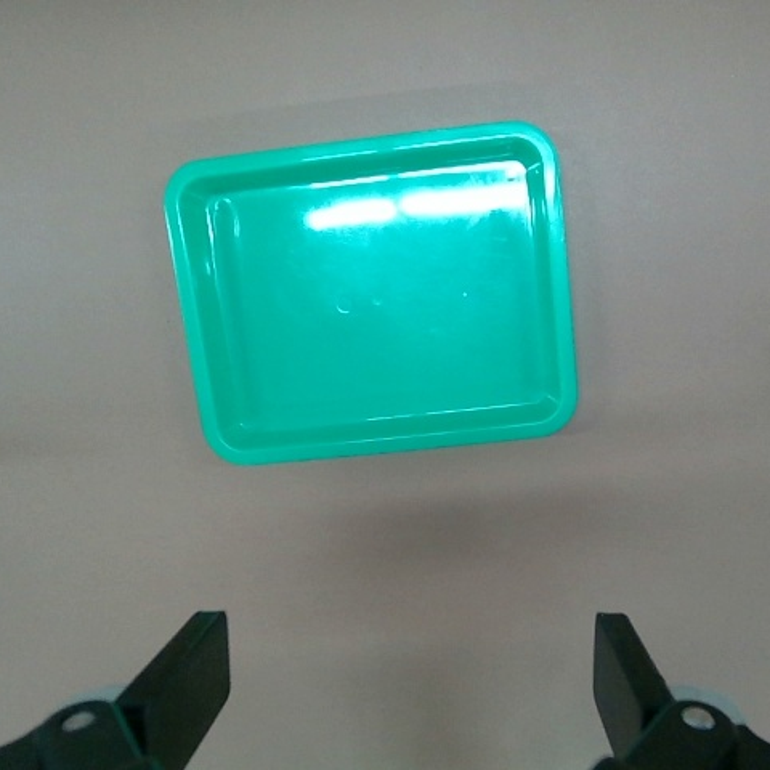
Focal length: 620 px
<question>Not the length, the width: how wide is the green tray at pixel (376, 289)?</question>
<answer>33.5 cm</answer>
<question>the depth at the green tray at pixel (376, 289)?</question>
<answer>55.7 cm</answer>
